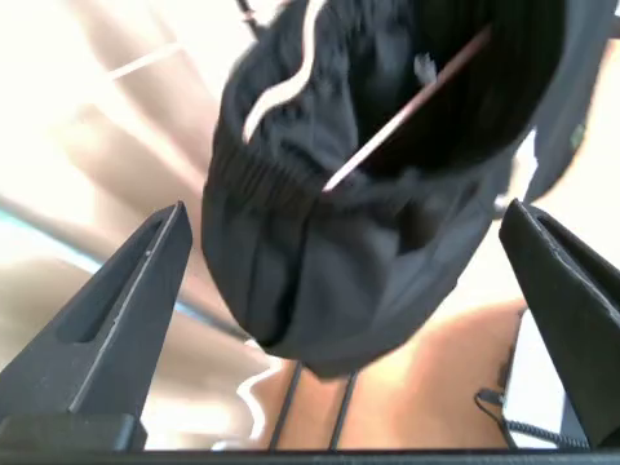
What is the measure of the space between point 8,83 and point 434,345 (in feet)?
3.65

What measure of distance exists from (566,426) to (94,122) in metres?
1.00

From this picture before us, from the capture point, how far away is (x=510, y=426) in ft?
2.74

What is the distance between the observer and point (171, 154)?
32.16 inches

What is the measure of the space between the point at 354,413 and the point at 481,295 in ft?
1.64

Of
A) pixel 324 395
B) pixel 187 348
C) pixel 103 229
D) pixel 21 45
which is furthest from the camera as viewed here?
pixel 324 395

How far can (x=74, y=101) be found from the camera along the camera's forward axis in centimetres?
59.4

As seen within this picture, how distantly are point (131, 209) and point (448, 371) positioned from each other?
0.91 meters

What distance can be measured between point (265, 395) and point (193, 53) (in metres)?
0.98

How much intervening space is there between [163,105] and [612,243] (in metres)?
1.23

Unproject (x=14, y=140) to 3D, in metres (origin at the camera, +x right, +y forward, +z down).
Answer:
(-0.368, 0.528, -0.115)

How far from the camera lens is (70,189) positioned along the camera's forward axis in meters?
0.62

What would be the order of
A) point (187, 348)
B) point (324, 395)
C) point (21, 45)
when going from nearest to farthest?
1. point (21, 45)
2. point (187, 348)
3. point (324, 395)

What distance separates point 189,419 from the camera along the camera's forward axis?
100.2 centimetres

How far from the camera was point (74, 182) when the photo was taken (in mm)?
626

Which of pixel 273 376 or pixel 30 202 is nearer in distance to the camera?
pixel 30 202

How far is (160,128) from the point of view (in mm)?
767

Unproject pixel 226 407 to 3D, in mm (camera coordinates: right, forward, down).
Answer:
(-231, 1169, 485)

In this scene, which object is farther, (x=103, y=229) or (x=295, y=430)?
(x=295, y=430)

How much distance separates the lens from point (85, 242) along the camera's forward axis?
25.87 inches

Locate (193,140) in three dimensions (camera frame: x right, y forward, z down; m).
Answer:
(-0.235, 0.851, -0.185)

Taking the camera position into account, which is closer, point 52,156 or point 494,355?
point 52,156

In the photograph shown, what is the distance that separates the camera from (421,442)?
109.4cm
